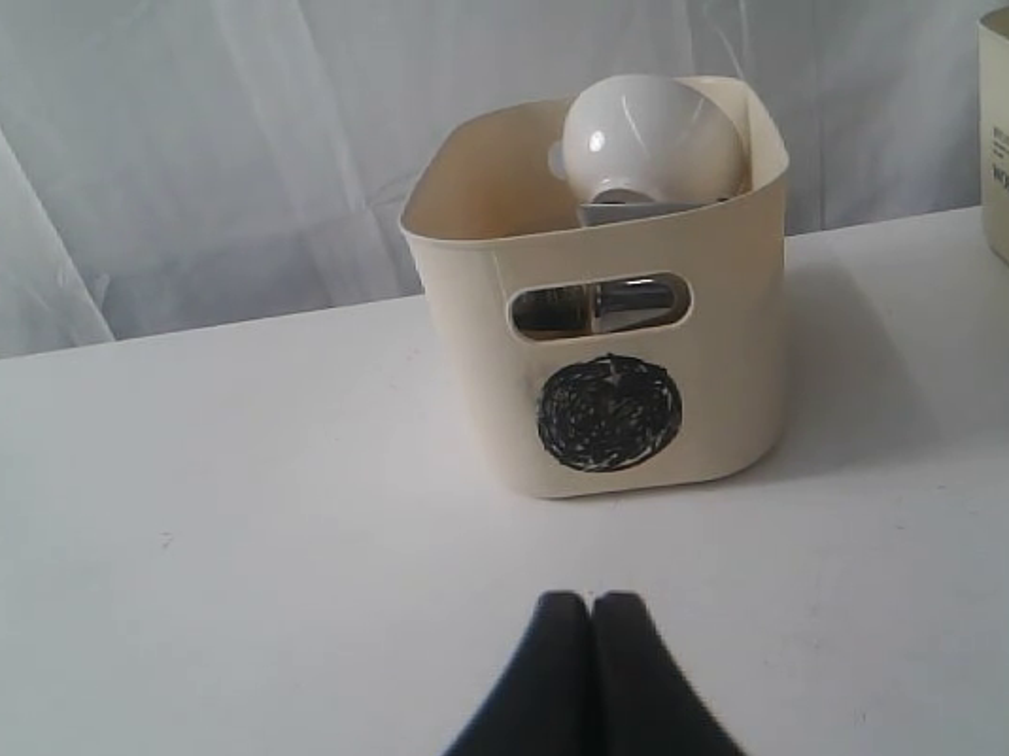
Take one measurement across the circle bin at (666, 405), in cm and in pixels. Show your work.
Real size ≈ 15.6 cm
Edge pixels: (434, 319), (782, 267)
Apparent size = √((782 - 434)² + (319 - 267)²) = 352 px
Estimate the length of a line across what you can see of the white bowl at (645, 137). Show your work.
Real size ≈ 10.2 cm
Edge pixels: (564, 139), (739, 139)
Apparent size = 739 - 564 = 175 px
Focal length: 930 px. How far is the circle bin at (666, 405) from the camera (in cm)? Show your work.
Distance = focal length × real size / apparent size = 930 × 15.6 / 352 = 41.2 cm
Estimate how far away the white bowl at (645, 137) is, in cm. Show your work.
Distance = focal length × real size / apparent size = 930 × 10.2 / 175 = 54.2 cm
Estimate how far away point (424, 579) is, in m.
0.43
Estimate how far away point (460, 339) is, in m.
0.41
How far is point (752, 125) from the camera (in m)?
0.50
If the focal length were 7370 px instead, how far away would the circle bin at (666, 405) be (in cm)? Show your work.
Distance = focal length × real size / apparent size = 7370 × 15.6 / 352 = 326.6 cm
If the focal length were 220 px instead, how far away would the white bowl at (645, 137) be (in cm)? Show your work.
Distance = focal length × real size / apparent size = 220 × 10.2 / 175 = 12.8 cm
